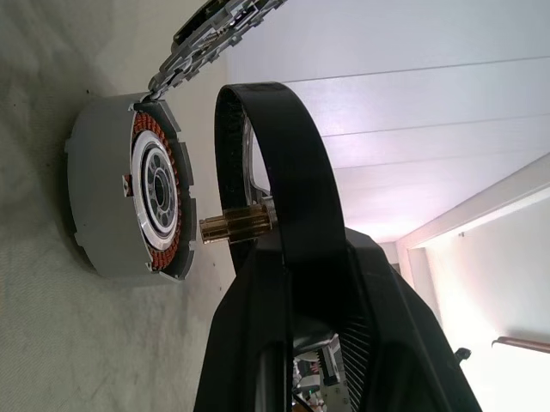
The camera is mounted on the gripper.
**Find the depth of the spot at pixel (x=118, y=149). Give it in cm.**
The spot at pixel (x=118, y=149) is at a depth of 12.7 centimeters.

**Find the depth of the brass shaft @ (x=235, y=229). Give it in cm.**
The brass shaft @ (x=235, y=229) is at a depth of 11.9 centimeters.

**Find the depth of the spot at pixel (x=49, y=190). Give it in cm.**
The spot at pixel (x=49, y=190) is at a depth of 11.9 centimeters.

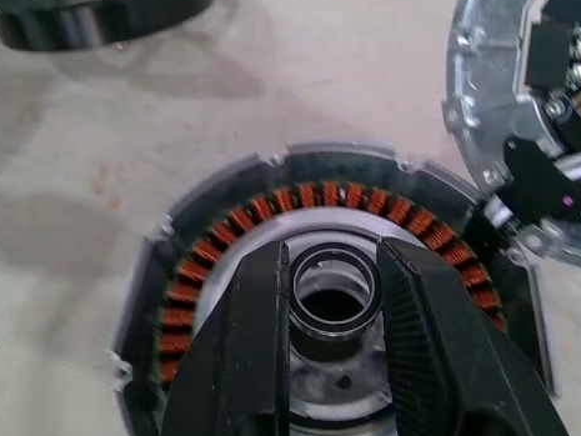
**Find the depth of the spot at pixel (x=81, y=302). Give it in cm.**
The spot at pixel (x=81, y=302) is at a depth of 13.7 centimeters.

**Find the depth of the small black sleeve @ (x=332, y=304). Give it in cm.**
The small black sleeve @ (x=332, y=304) is at a depth of 10.6 centimeters.

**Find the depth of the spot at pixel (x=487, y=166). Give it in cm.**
The spot at pixel (x=487, y=166) is at a depth of 11.4 centimeters.

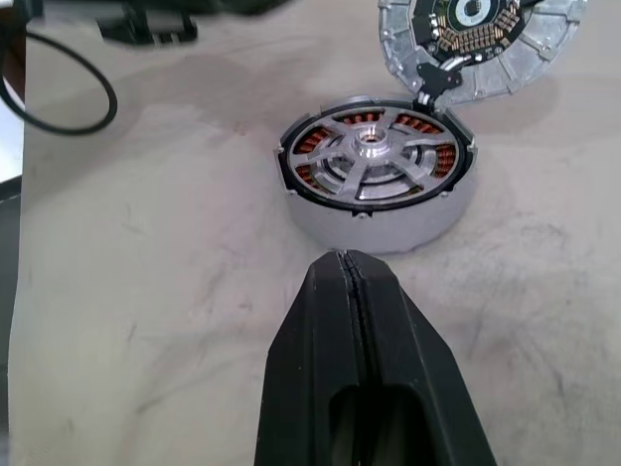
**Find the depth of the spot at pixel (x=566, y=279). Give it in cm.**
The spot at pixel (x=566, y=279) is at a depth of 15.2 centimeters.

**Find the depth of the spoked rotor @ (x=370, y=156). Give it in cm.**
The spoked rotor @ (x=370, y=156) is at a depth of 18.4 centimeters.

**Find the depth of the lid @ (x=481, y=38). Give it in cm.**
The lid @ (x=481, y=38) is at a depth of 19.1 centimeters.

